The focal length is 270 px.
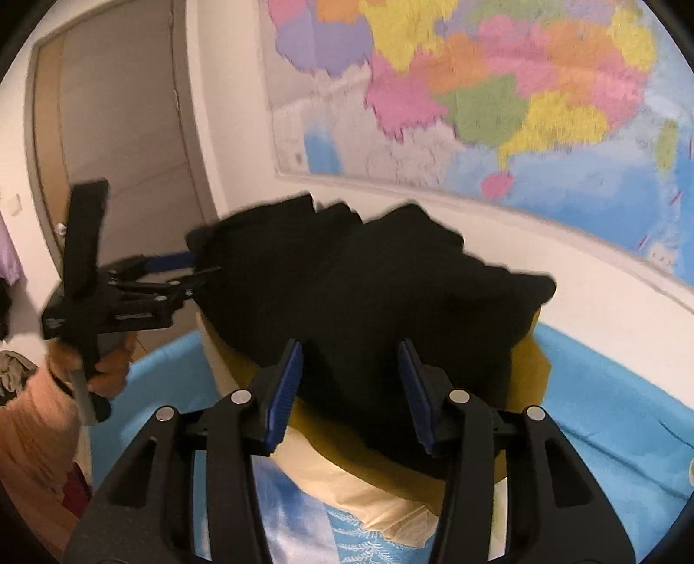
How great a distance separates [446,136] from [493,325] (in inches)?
8.33

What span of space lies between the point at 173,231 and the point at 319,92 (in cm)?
97.4

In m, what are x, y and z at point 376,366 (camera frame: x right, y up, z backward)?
(0.013, -0.036, -0.124)

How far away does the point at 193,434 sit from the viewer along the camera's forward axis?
0.061 meters

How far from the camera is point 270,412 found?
0.070 meters

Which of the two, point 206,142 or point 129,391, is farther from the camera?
point 206,142

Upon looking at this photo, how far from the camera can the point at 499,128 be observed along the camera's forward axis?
188mm

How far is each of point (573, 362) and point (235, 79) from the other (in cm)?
95.5

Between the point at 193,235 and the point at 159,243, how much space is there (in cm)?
88.7

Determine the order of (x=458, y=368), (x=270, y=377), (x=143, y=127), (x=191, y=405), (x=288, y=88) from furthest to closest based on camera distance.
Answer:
(x=143, y=127) → (x=288, y=88) → (x=191, y=405) → (x=458, y=368) → (x=270, y=377)

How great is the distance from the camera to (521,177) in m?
0.195

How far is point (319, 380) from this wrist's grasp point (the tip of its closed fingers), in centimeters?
2.0

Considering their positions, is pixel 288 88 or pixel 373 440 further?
pixel 288 88

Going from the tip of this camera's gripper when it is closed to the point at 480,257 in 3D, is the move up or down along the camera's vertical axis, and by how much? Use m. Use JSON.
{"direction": "up", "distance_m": 0.072}

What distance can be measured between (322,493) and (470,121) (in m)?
0.340

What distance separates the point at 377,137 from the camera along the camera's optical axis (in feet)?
1.037

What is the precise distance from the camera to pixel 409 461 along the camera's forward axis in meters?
0.112

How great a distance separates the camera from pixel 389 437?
119 mm

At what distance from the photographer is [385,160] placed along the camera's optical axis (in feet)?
1.065

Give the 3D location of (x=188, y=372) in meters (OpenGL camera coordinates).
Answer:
(-0.211, -0.110, -0.306)

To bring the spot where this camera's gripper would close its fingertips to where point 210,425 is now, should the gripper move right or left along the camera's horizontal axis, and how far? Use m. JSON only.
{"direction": "left", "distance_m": 0.038}

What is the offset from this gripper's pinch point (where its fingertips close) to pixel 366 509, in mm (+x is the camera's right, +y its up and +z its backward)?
(11, -113, -11)

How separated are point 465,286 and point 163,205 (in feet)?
3.990

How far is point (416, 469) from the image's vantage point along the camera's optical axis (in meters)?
0.110

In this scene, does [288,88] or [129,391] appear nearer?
[129,391]

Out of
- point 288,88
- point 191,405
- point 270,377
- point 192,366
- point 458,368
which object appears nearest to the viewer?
point 270,377

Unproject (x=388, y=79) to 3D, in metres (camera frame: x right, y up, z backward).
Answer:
(0.048, 0.249, -0.252)
